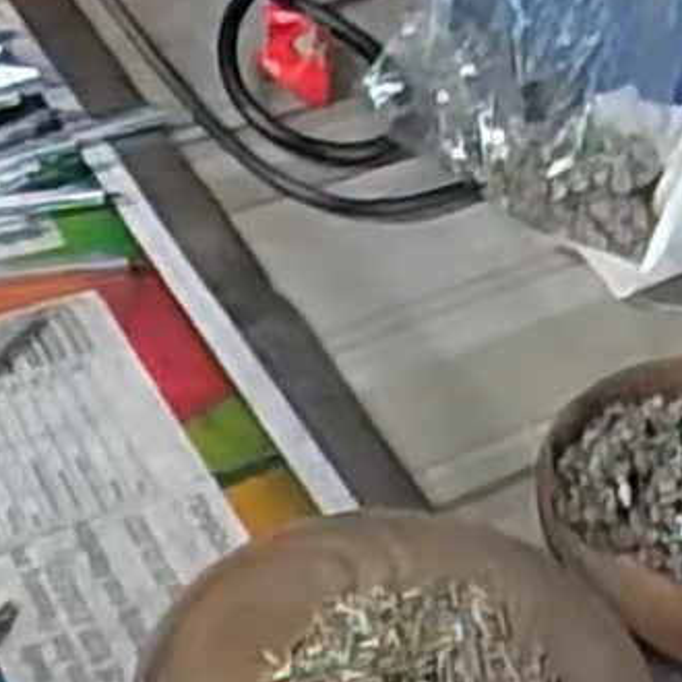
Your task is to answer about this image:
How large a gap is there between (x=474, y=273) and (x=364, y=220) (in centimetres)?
4.5

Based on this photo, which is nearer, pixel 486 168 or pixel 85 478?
pixel 85 478

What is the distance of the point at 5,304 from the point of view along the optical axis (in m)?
0.472

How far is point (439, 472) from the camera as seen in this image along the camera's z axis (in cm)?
44.0

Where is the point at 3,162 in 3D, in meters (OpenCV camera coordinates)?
(-0.108, -0.057, 0.513)

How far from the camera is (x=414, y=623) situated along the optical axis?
381 mm

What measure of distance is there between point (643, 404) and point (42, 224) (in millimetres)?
193

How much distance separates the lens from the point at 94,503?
417 millimetres

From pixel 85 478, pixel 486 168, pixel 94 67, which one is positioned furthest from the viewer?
pixel 94 67

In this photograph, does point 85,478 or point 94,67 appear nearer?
point 85,478

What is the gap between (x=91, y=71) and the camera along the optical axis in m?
0.592

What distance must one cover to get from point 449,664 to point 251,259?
171mm

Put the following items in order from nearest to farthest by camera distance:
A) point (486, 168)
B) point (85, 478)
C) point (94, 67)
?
point (85, 478)
point (486, 168)
point (94, 67)

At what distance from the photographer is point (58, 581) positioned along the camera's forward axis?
1.306 ft

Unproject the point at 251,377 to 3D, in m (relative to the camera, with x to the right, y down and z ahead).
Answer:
(-0.026, 0.010, 0.457)

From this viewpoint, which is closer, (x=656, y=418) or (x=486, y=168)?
(x=656, y=418)

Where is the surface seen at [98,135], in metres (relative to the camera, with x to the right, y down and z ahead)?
(-0.081, -0.068, 0.535)

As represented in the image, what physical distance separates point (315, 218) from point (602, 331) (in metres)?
0.102

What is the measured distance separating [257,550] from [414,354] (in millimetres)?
101

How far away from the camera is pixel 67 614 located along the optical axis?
39.0 centimetres

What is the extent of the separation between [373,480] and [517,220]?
0.433 feet

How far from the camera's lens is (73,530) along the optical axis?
41.0 centimetres

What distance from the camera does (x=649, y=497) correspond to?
0.422 metres
